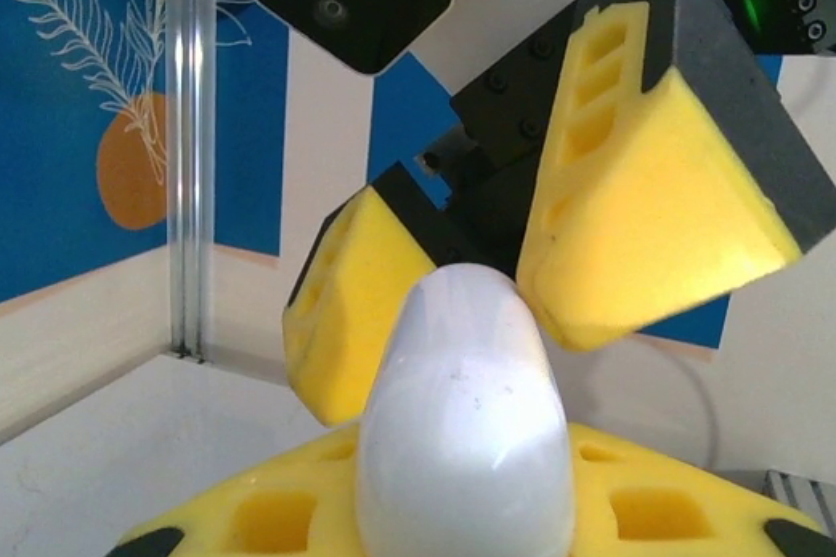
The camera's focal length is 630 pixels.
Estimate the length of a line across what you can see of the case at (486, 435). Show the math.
Actual size ≈ 2.0 cm
Edges: (360, 435), (568, 435)
Apparent size = 568 - 360 = 208 px
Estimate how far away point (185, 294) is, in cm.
82.1
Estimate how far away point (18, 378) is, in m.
0.619
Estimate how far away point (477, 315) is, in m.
0.073
